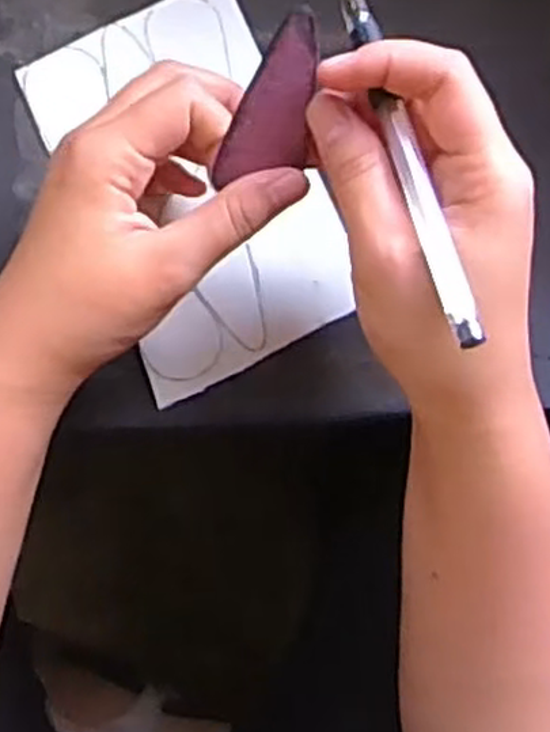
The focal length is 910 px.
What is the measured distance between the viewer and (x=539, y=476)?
32.0 centimetres

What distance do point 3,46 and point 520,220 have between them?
0.223 meters

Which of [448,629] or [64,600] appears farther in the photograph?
[64,600]

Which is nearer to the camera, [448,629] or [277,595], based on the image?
[448,629]

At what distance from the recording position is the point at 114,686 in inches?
23.24

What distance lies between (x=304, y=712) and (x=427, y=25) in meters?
0.571

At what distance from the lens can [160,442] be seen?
0.803 m

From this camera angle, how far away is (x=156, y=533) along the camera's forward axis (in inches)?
31.59

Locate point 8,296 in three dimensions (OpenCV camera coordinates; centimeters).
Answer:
(-9.1, -2.4, 31.0)

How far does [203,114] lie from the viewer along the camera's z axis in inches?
12.02

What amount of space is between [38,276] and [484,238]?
5.77 inches

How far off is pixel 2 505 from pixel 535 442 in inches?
7.59

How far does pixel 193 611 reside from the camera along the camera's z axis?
79.5 centimetres

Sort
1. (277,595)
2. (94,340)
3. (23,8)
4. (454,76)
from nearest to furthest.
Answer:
(454,76), (94,340), (23,8), (277,595)

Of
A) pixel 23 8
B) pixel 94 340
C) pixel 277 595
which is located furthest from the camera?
pixel 277 595

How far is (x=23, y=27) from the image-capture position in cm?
37.3

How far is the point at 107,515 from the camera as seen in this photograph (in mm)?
805

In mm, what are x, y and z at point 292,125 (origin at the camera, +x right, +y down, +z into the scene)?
(6, -79, 302)

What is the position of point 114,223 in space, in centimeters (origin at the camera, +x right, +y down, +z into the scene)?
(-5.3, -4.7, 30.2)

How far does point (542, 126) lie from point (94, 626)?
0.582 metres

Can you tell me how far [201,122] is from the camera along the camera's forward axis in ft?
1.005

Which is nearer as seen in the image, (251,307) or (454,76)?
(454,76)

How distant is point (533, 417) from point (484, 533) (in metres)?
0.044
